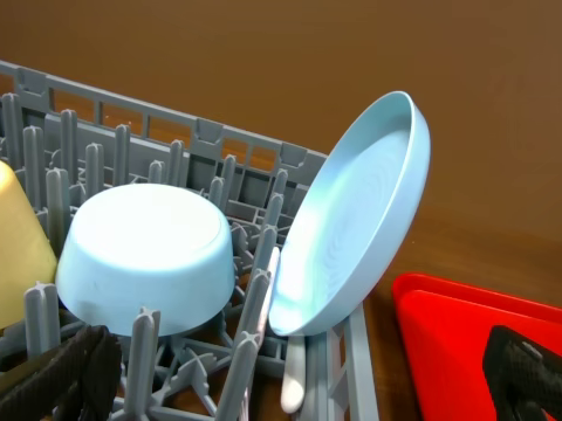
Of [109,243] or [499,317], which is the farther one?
[499,317]

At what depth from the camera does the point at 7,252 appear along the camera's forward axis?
21.3 centimetres

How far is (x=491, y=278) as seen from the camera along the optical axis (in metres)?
0.479

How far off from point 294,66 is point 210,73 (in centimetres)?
12.3

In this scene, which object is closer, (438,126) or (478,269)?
(478,269)

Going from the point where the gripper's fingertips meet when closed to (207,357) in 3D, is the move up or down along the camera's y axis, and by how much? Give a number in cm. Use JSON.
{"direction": "down", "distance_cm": 6.2}

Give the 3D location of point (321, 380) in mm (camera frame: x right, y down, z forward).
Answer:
(24, 101, 224)

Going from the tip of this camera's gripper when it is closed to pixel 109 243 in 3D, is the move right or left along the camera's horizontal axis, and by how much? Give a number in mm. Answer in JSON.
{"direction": "left", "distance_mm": 103}

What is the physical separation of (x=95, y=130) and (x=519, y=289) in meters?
0.532

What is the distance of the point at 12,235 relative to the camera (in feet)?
0.700

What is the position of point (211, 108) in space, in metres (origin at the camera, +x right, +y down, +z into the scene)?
(-0.105, -0.155, 0.584)

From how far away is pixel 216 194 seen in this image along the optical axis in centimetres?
36.8

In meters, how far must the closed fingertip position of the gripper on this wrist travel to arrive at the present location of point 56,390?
0.052

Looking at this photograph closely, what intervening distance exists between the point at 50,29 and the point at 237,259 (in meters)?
0.451

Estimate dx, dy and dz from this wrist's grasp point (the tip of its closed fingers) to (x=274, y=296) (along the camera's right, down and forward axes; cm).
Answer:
(-0.9, 3.1, 19.1)

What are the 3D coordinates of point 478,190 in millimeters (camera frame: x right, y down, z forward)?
(326, -34, 608)

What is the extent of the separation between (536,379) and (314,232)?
24.8cm

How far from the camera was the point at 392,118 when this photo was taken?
0.262 m

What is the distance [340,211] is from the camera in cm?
29.7

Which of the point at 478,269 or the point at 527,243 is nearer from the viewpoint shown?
the point at 478,269

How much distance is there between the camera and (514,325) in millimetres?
400

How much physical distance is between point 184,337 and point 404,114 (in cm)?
21.9

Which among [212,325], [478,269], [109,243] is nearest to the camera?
[109,243]

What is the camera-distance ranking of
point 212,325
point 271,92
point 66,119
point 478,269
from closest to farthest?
1. point 212,325
2. point 66,119
3. point 478,269
4. point 271,92

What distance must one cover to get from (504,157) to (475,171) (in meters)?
0.046

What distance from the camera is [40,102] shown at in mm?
383

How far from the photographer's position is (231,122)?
0.592 metres
